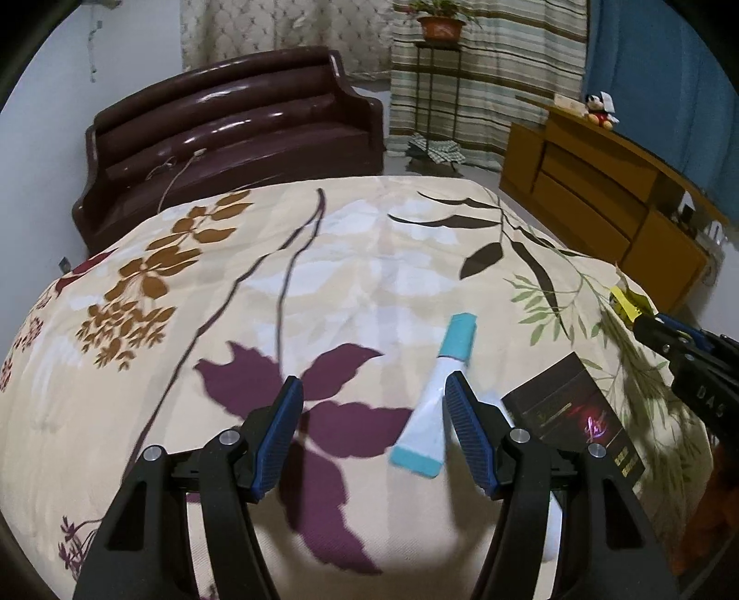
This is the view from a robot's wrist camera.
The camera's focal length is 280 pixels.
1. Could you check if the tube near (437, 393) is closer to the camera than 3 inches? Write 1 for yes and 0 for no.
0
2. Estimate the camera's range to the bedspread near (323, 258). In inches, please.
8.3 inches
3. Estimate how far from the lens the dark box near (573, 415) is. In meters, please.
0.105 meters
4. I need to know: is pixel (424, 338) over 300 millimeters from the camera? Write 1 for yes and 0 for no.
0
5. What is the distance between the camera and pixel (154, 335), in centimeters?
16.0 centimeters
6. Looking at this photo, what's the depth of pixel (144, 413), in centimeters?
12.1 centimeters
